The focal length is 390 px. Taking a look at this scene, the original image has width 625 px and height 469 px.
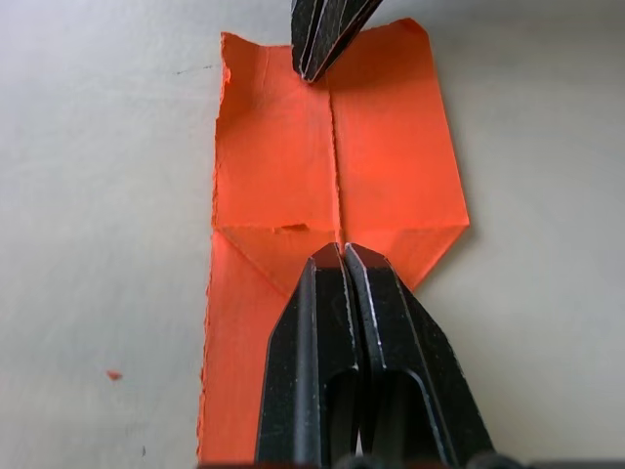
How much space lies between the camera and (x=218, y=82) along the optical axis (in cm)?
13.1

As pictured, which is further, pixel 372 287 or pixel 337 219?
pixel 337 219

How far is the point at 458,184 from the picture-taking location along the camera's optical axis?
4.61 inches

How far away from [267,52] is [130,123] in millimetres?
54

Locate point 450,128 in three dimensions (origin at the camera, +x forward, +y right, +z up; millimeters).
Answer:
(125, 45, 34)

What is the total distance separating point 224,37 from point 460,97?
0.087m

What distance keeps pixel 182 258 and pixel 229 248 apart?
1.3cm

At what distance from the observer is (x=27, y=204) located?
0.381 feet

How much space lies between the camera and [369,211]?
0.365 ft

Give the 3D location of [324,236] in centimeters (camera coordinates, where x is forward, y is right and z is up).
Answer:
(10.7, 0.4, -0.1)

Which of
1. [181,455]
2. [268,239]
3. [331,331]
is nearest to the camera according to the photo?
[331,331]

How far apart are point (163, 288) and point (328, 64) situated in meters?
0.087

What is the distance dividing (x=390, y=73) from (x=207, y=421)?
118mm

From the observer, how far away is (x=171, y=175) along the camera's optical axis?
0.118 metres

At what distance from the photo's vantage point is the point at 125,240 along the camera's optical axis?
109 millimetres

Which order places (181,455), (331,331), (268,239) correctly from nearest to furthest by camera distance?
(331,331), (181,455), (268,239)

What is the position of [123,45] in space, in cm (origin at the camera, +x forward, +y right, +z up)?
(14.4, -7.2, 7.1)

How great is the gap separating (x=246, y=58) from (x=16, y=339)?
11.1 cm

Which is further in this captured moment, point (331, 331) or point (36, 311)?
point (36, 311)

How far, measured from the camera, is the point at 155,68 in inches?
5.43

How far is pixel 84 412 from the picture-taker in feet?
0.297

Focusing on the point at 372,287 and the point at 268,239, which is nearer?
the point at 372,287

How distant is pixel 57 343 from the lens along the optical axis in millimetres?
98
